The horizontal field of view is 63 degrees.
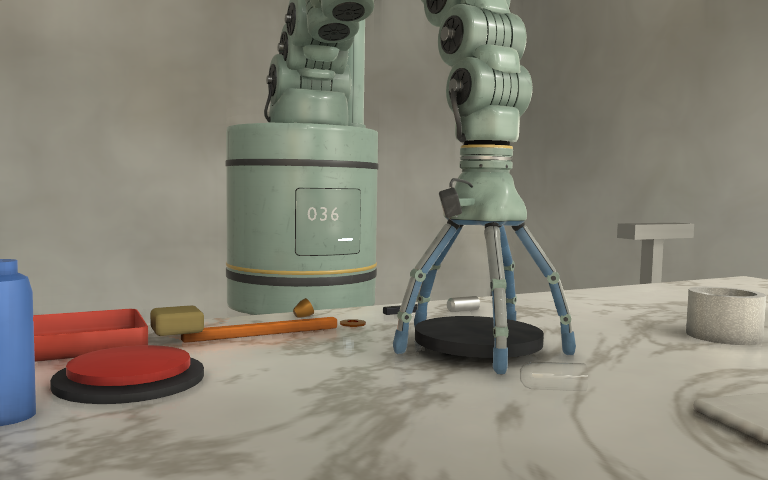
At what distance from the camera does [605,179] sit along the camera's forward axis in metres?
3.963

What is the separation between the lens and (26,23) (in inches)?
134.61

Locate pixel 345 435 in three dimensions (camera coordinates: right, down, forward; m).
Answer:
(-0.029, 0.149, 0.480)

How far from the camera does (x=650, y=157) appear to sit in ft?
12.011

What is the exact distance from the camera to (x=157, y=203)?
12.500 feet

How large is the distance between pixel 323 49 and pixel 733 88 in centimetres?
286.2

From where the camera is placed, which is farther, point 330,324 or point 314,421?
point 330,324

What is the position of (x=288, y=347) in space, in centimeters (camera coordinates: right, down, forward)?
(-11.2, 12.6, 73.6)

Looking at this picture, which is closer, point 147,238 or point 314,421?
point 314,421

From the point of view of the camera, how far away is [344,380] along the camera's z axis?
2.019 ft

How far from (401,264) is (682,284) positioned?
3377mm

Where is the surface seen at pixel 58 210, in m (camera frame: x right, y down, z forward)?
(-1.846, -0.167, 3.566)

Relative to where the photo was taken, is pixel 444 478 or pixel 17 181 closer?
pixel 444 478

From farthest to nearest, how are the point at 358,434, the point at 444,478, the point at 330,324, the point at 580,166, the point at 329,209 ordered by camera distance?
the point at 580,166 > the point at 329,209 > the point at 330,324 > the point at 358,434 > the point at 444,478

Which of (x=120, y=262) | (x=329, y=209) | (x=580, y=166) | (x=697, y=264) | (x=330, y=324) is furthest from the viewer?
(x=580, y=166)

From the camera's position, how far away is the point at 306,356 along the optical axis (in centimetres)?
69.9

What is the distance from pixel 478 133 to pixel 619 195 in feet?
11.351

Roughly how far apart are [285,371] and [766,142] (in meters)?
3.178

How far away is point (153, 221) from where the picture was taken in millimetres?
3808

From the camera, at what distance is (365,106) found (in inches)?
173.04

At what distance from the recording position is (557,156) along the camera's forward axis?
433.6 centimetres

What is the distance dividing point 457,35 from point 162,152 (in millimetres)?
3432

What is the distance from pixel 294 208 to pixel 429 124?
12.078 feet
